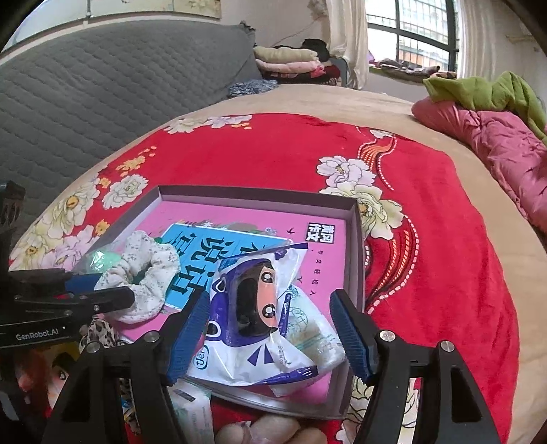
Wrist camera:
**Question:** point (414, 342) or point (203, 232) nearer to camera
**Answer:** point (414, 342)

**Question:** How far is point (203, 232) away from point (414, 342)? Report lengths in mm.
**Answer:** 257

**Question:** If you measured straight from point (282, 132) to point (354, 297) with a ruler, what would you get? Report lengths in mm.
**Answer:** 416

